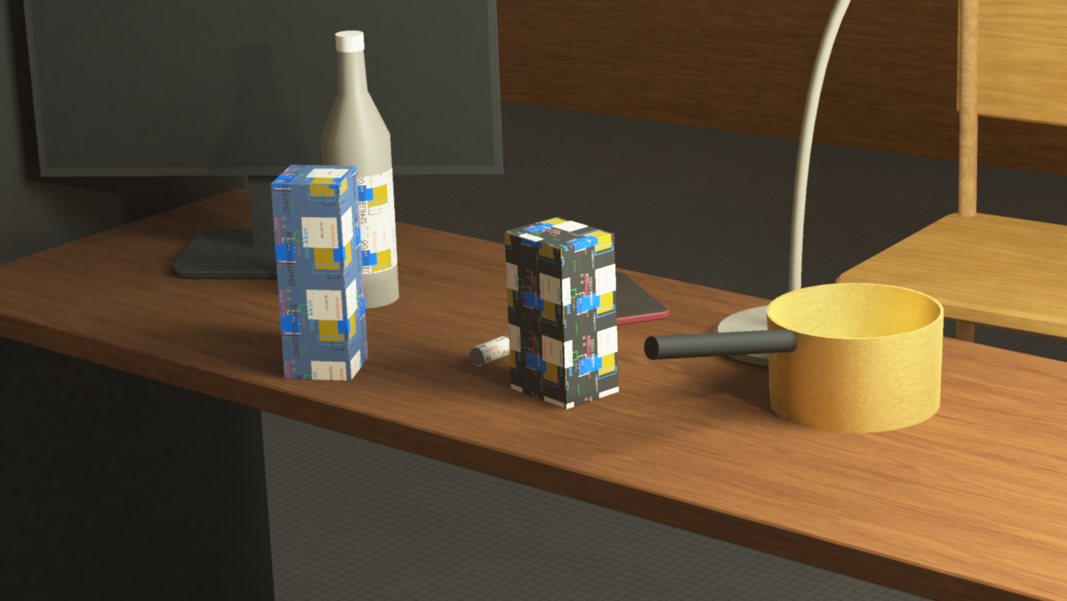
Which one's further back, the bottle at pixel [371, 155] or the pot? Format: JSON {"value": "bottle"}
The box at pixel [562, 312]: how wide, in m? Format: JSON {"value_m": 0.11}
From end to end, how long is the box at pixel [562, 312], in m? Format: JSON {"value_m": 0.19}
